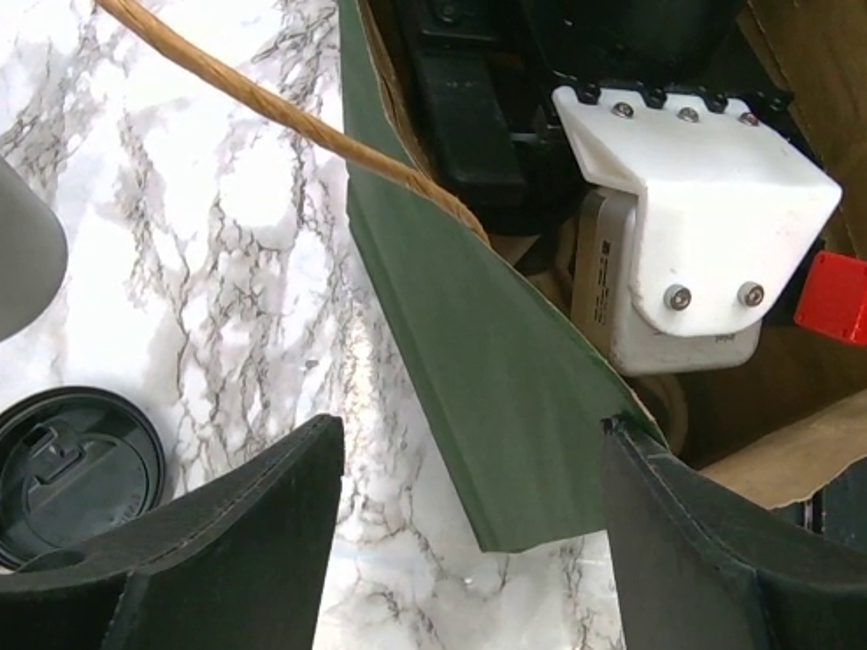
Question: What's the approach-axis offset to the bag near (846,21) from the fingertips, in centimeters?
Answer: Something like 12.4 centimeters.

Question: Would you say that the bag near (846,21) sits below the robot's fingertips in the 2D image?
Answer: No.

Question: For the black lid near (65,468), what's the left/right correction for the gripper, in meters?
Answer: Maybe 0.215 meters left.

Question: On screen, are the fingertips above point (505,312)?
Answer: No.

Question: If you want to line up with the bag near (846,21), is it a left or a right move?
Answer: Should be right.

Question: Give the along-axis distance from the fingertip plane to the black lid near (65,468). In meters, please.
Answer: Roughly 0.094 meters.

